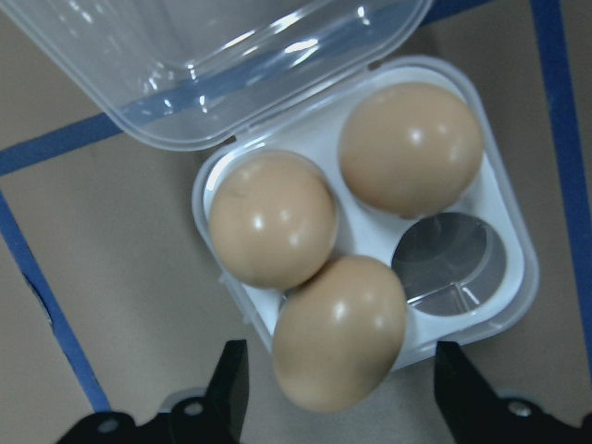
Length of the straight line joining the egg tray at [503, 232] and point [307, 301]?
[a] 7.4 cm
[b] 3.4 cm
[a] 7.4 cm

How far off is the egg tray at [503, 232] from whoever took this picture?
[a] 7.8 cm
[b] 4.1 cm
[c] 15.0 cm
[c] 15.0 cm

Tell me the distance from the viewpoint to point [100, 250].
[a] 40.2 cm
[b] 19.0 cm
[b] 19.0 cm

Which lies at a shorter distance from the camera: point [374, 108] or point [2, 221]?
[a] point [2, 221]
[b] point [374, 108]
[b] point [374, 108]

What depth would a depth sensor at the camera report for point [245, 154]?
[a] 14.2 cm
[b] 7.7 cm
[a] 14.2 cm

